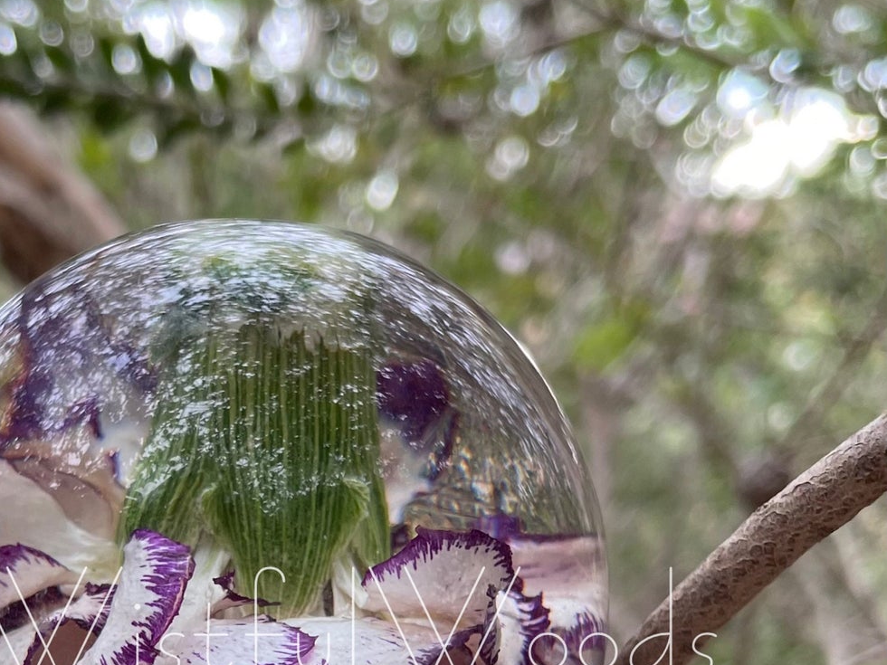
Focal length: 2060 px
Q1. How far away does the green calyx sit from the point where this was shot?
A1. About 209 millimetres

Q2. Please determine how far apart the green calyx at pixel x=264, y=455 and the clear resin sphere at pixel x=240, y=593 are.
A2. About 15 millimetres

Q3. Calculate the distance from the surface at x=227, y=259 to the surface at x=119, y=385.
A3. About 23 millimetres

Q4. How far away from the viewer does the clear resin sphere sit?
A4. About 207 millimetres

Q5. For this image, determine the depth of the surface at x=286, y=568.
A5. About 207 millimetres

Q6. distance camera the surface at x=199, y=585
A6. About 207 millimetres

